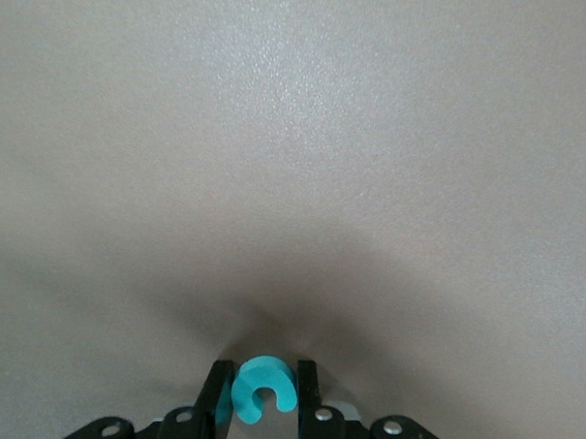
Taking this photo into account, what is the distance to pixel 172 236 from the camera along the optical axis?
14.7 centimetres

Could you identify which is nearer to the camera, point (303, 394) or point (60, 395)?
point (303, 394)

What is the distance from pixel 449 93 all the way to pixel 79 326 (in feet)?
0.531

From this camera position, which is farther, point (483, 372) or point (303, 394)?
point (483, 372)

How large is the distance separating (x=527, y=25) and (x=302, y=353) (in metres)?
0.143

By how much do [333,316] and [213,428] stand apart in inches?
2.24

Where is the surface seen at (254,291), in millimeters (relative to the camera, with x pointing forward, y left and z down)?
(149, 14, 27)

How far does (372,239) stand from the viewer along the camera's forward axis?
5.83 inches

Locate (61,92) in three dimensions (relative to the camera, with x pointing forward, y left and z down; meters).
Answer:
(0.141, 0.082, -0.045)

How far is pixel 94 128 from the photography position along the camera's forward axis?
14.3cm

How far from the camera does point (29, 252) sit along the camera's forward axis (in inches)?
5.77

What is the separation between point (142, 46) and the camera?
0.460ft

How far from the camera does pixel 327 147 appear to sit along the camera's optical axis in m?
0.145

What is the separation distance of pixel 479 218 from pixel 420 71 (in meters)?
0.057

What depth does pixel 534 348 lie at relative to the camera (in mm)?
153

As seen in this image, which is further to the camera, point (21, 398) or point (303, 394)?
point (21, 398)

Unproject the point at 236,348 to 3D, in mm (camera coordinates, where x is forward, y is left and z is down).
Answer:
(151, 22, 49)

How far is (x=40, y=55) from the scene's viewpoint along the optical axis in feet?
0.460

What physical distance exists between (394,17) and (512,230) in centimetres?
8.8

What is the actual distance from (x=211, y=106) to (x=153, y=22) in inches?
1.37

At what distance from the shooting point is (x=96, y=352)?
151 millimetres
